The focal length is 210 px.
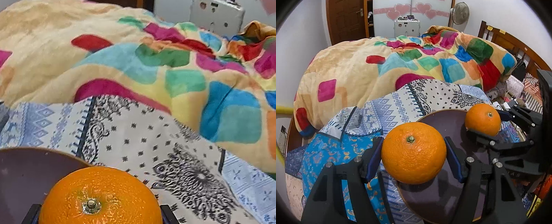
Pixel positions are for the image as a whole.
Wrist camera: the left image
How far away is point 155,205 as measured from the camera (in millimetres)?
92

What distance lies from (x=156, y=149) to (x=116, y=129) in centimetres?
5.5

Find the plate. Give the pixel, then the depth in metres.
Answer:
[21, 170], 0.149 metres

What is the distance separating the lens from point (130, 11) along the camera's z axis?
0.75 metres

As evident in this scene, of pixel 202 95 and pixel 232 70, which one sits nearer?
pixel 202 95

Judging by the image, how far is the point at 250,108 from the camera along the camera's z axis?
36.1cm

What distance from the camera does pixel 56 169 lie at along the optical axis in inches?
6.04

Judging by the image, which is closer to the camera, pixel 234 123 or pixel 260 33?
pixel 234 123

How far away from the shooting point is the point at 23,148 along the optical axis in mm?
160

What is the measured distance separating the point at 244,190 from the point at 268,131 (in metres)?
0.12

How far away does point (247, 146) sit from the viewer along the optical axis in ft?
1.04

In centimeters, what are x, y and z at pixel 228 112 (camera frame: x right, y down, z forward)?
(16.0, -0.6, 35.8)

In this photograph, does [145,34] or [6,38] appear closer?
[6,38]

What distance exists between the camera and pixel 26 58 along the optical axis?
391mm

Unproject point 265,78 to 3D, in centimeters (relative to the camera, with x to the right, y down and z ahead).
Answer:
(37.6, -11.5, 54.9)

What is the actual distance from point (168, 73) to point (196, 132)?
0.14 m

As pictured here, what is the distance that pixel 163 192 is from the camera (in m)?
0.17

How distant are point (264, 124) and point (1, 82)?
493 millimetres
